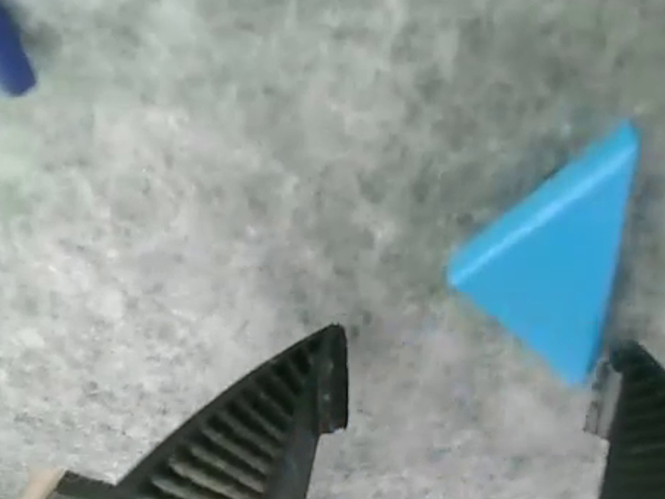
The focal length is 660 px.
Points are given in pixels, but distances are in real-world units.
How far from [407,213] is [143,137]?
0.044 meters

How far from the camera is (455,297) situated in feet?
0.381

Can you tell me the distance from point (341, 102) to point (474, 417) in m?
0.071

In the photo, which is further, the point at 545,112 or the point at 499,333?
the point at 499,333

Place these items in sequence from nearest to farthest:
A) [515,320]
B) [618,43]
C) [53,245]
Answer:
1. [618,43]
2. [515,320]
3. [53,245]

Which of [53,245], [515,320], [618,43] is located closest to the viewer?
[618,43]

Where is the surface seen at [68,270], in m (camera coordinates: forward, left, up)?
(0.132, 0.050, -0.004)

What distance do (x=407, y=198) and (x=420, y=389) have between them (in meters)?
0.044

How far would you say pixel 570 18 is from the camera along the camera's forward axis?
0.278ft

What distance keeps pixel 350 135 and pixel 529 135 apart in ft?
0.088

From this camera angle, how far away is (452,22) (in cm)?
8.8

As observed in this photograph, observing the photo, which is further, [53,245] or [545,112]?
[53,245]

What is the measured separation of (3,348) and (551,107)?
0.124 metres

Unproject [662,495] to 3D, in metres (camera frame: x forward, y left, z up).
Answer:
(0.084, -0.043, -0.032)

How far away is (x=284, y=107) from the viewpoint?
0.101 meters

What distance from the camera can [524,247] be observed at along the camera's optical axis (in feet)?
0.324

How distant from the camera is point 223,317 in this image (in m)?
0.131

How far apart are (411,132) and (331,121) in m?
0.012

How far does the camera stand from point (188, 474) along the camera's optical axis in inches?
3.62

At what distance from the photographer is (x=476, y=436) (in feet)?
0.449

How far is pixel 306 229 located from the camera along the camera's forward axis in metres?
0.114

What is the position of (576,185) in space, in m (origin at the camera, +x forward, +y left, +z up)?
(0.091, -0.034, 0.009)

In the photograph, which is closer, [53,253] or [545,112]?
[545,112]
